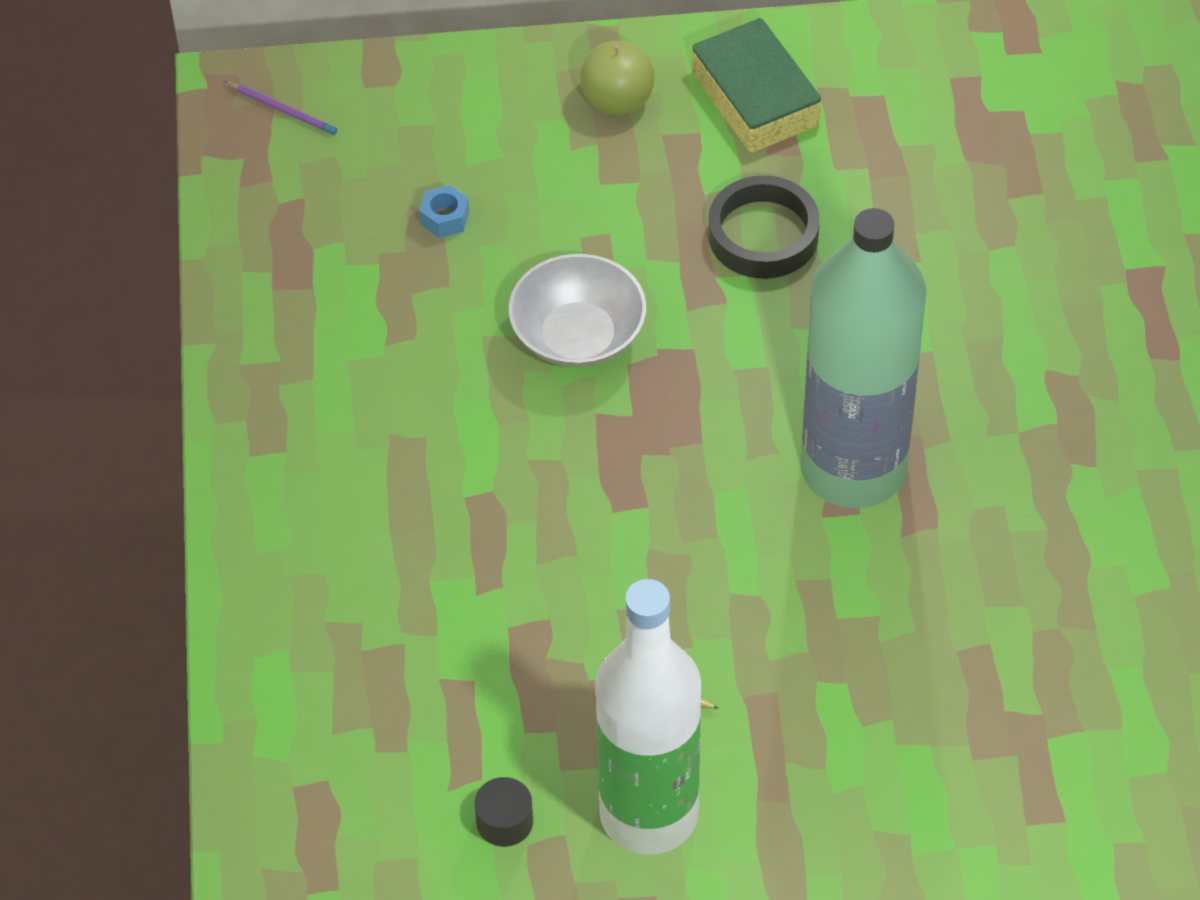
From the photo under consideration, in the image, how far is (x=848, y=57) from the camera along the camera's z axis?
9.507 ft

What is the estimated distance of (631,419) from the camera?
266.8 centimetres

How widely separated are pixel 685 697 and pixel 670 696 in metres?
0.015

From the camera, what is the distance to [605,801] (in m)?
2.403

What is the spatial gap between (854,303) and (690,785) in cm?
38.2

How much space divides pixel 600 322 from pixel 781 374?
0.161 m

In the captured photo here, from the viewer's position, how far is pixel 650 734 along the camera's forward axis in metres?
2.285

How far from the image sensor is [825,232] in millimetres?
2780

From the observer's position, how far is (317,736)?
2496 mm

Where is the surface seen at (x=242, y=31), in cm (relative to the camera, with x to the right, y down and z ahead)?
(-34.2, -40.1, 307.0)

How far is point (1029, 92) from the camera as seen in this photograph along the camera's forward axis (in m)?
2.870

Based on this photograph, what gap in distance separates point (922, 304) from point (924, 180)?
398 mm

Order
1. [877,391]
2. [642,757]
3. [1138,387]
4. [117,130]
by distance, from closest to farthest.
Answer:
[642,757] < [877,391] < [1138,387] < [117,130]

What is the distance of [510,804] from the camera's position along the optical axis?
7.953 ft

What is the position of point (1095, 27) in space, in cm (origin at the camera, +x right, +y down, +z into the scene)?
(45.0, -38.4, 291.4)

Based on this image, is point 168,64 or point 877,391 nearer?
point 877,391

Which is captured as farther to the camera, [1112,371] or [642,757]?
[1112,371]
